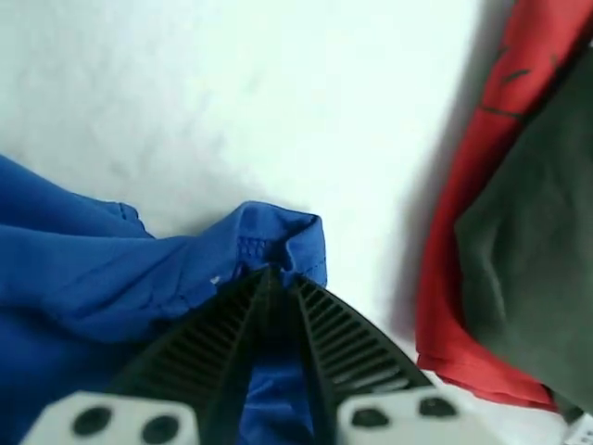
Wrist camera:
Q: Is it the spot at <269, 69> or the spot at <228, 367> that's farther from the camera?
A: the spot at <269, 69>
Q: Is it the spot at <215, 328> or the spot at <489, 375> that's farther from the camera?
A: the spot at <489, 375>
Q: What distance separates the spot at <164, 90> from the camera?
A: 126 millimeters
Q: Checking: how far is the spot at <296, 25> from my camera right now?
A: 133 millimeters
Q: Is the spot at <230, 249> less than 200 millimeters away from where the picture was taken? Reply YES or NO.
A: YES
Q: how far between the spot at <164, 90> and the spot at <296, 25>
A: 46 millimeters
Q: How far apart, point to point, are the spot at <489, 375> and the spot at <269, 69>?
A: 113 millimeters
